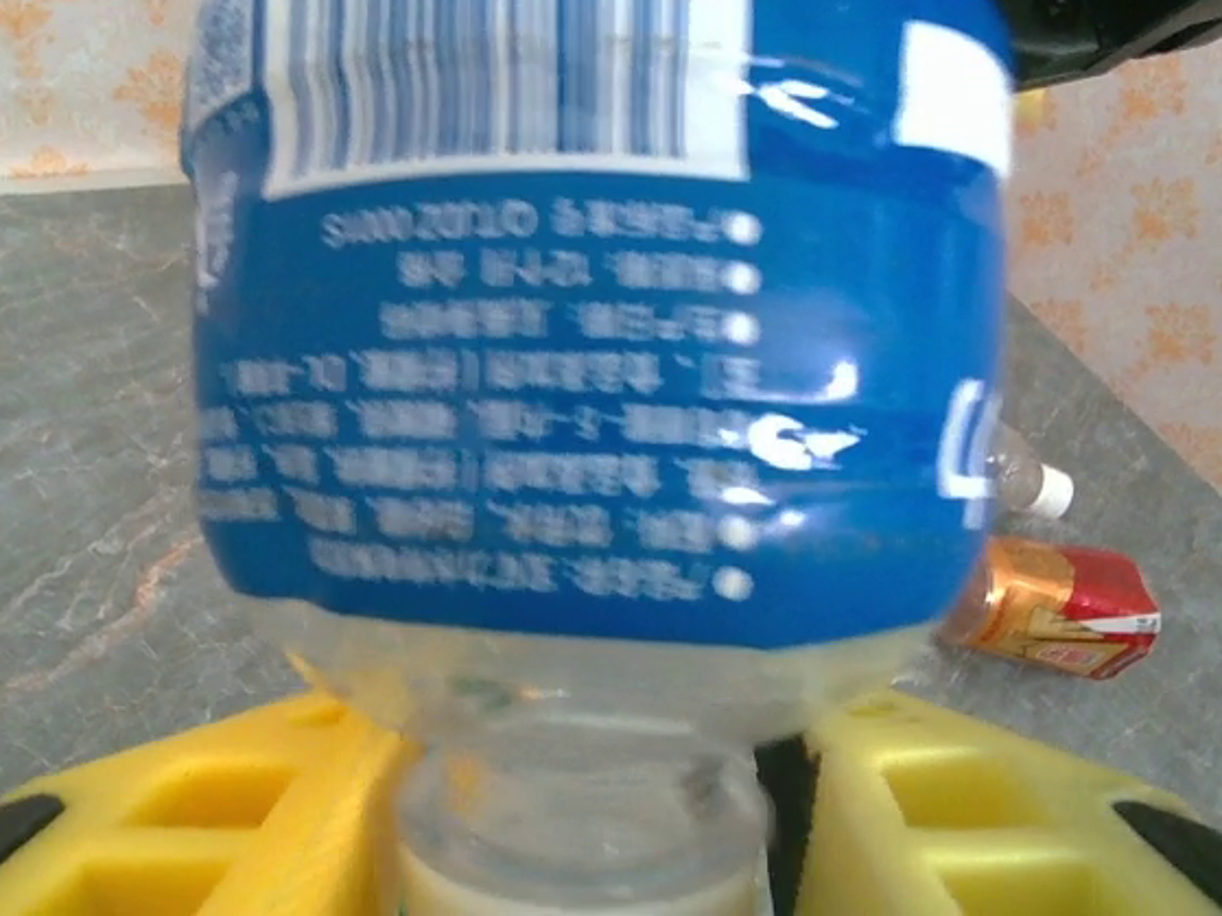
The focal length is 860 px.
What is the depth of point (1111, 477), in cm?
57.0
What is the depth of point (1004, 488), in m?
0.474
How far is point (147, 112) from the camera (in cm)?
53.8
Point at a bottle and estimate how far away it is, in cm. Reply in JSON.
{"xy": [600, 204], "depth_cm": 5.1}
